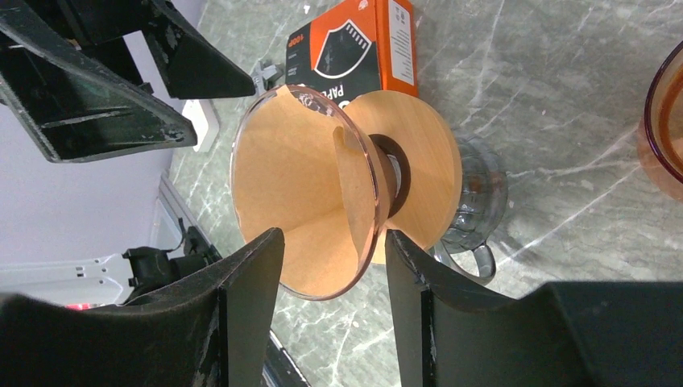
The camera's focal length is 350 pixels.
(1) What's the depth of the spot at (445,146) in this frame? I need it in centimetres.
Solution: 20.8
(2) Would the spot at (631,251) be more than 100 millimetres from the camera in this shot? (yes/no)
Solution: Yes.
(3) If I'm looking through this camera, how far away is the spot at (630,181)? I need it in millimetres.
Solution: 232
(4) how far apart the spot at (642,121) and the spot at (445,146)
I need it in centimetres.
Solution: 13.8
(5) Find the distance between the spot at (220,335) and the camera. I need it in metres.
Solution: 0.076
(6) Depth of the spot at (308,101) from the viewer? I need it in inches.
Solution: 6.6
